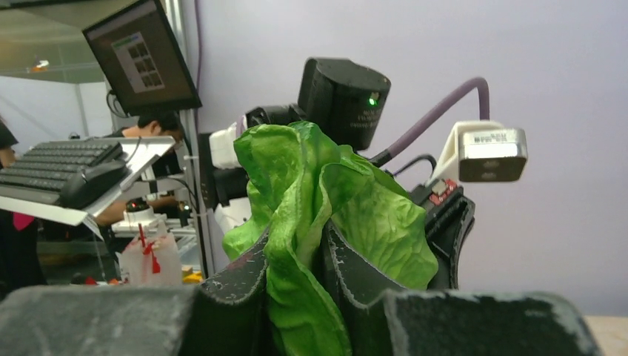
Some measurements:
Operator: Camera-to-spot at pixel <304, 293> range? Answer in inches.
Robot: It's roughly 3.5 in from the lens.
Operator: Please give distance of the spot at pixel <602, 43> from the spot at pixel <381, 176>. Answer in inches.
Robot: Estimated: 28.3 in.
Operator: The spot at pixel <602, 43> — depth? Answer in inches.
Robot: Approximately 23.9 in.
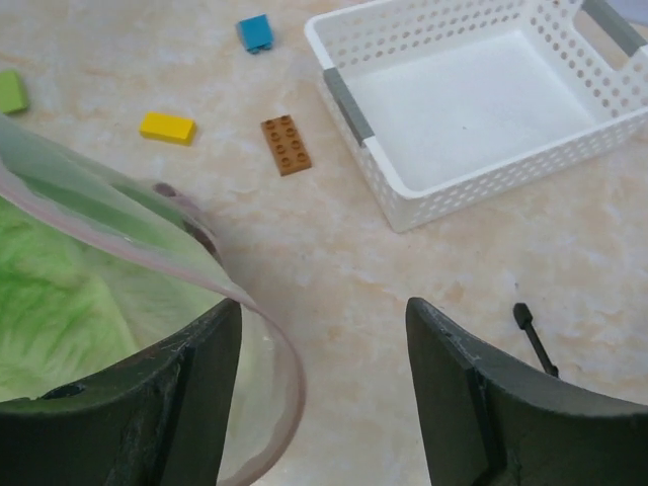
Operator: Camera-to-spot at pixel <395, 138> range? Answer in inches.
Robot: It's roughly 17.7 in from the lens.
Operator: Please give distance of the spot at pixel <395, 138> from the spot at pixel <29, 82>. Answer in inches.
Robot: Estimated: 15.6 in.
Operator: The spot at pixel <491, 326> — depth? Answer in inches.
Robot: Approximately 14.6 in.
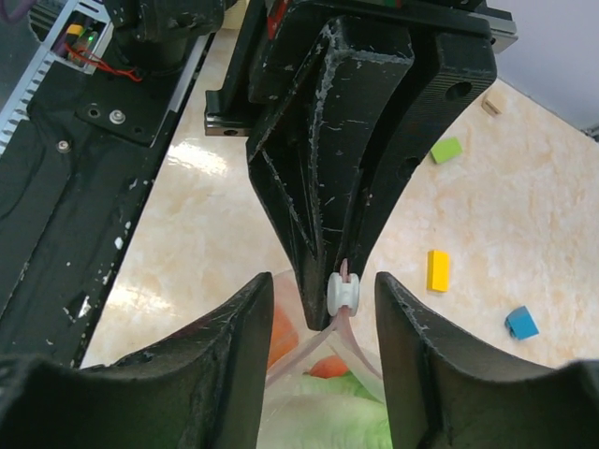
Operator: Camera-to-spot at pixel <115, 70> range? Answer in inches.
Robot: It's roughly 16.0 in from the lens.
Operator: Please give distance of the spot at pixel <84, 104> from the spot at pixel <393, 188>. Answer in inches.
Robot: Estimated: 14.1 in.
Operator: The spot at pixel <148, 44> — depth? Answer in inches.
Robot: Approximately 14.9 in.
